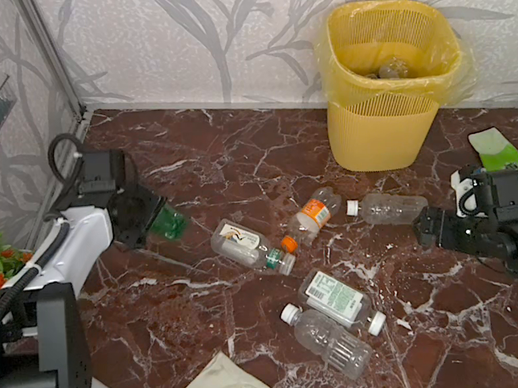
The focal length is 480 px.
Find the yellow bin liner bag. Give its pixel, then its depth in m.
(366, 46), 1.097 m
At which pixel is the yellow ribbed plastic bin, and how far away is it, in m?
(392, 67), 1.081 m
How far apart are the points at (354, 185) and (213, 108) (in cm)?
41.3
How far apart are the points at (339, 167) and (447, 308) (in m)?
0.38
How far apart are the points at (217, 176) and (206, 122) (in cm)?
17.6
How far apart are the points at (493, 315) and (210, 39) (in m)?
0.83
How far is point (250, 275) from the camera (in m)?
0.95
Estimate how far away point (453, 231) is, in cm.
79.4
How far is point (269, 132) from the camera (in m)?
1.20
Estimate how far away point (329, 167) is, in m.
1.12
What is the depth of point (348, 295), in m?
0.88
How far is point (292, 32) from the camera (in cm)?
112.5
